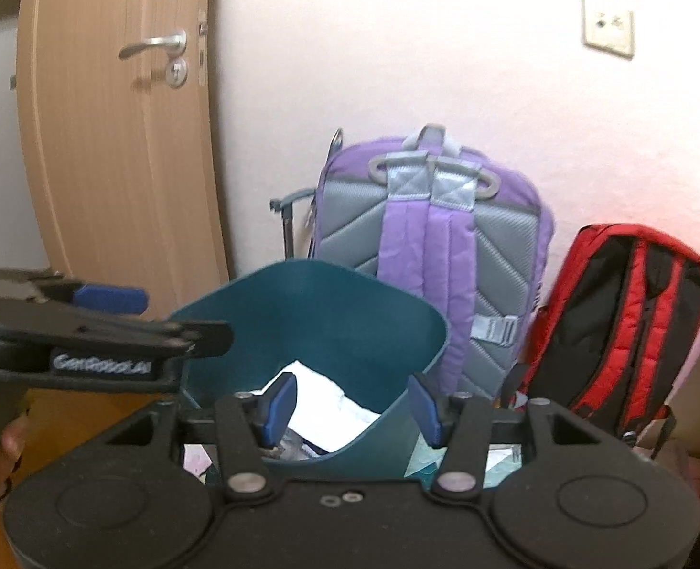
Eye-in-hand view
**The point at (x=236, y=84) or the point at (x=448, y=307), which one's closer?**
point at (x=448, y=307)

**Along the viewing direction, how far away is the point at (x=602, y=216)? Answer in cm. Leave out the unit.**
43.4

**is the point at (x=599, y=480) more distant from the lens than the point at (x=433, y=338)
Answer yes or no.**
No.

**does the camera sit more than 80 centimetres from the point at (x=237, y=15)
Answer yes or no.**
No.

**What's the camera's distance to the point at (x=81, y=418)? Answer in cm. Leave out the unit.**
88.4

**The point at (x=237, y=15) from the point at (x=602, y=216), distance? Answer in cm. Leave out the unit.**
75.3

